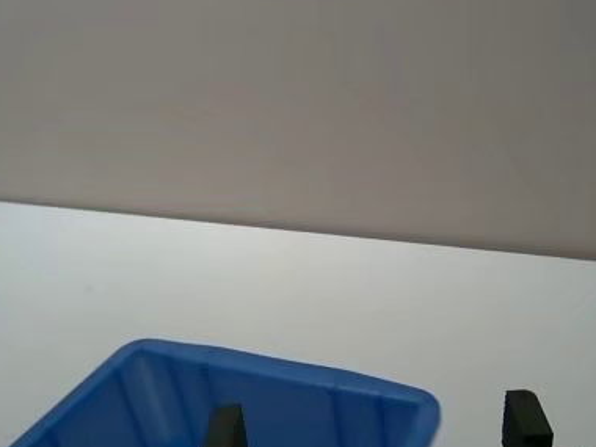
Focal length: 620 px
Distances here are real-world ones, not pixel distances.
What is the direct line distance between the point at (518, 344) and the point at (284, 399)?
18.6 centimeters.

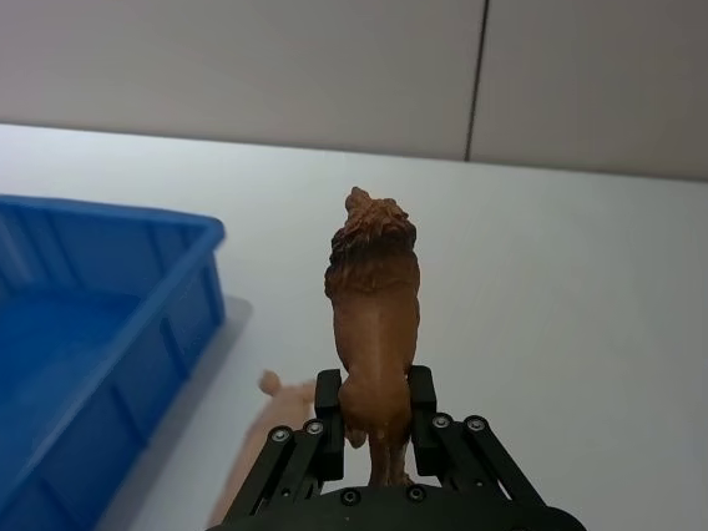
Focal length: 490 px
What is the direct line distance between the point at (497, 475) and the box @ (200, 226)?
23.6 centimeters.

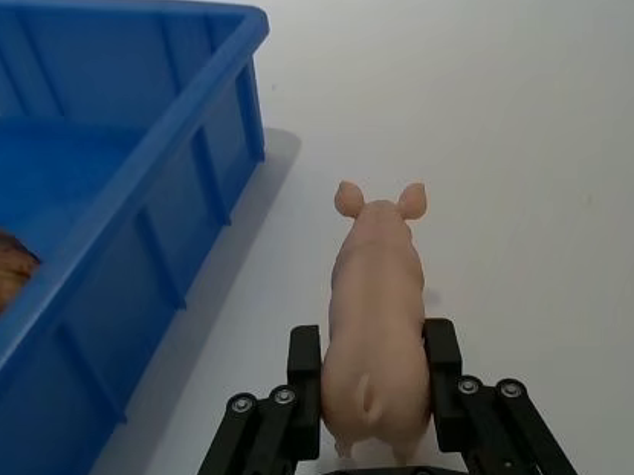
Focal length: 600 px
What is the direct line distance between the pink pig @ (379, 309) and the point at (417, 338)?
1.3 centimeters.

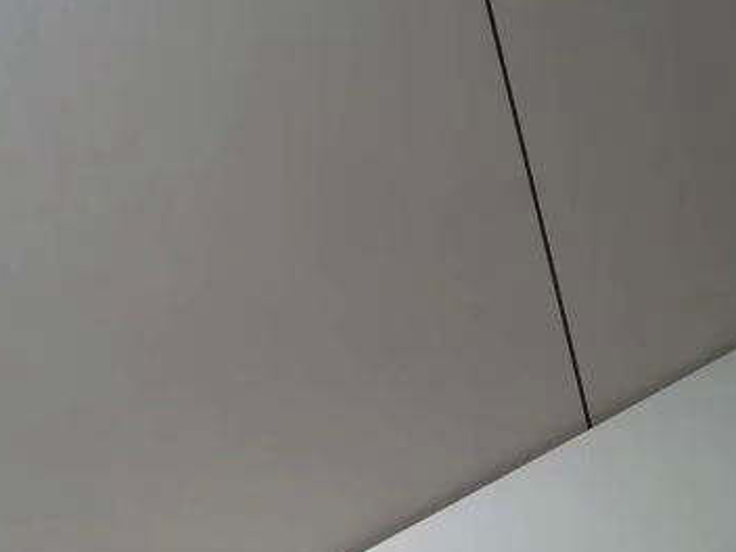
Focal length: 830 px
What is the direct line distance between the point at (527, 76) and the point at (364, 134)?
13.7 centimeters.

